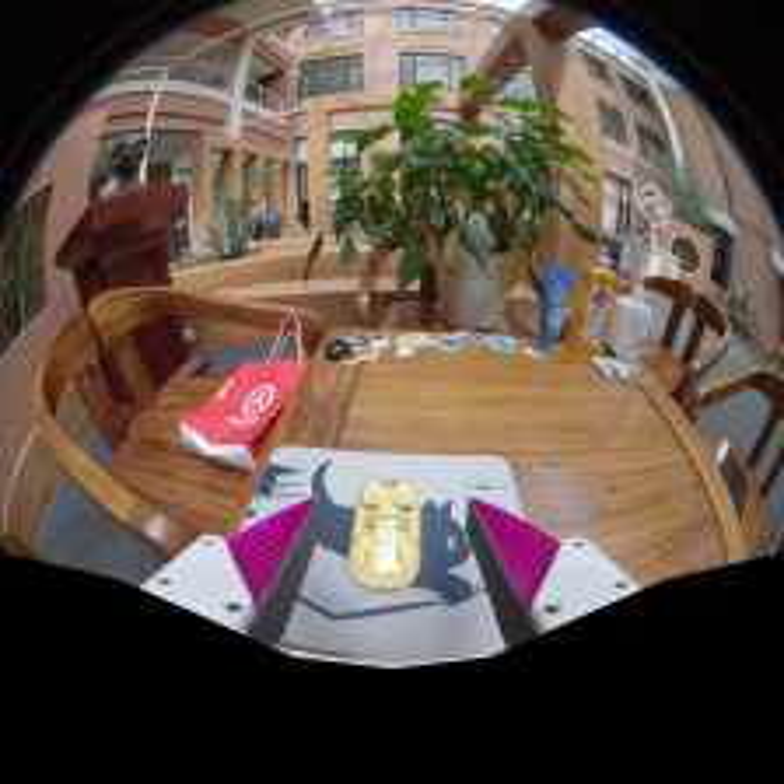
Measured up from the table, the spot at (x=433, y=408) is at 0.0 inches.
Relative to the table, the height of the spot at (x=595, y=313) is 3.5 inches.
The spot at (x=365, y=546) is 0.6 inches above the table.
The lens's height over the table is 9.6 inches.
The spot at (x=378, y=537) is 0.7 inches above the table.
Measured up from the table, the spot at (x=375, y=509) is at 0.7 inches.
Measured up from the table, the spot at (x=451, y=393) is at 0.0 inches.
